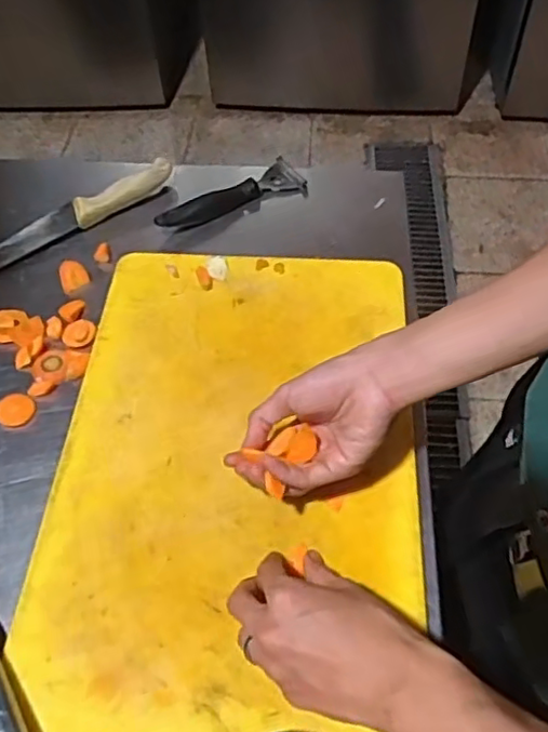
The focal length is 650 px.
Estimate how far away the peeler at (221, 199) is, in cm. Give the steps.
Opposite edges: (153, 221), (304, 176)
Real size ≈ 18.1 cm
Apparent size = sqrt((304 - 153)^2 + (221 - 176)^2) = 158 px
Distance from the camera = focal length * real size / apparent size = 650 * 18.1 / 158 = 74.5 cm
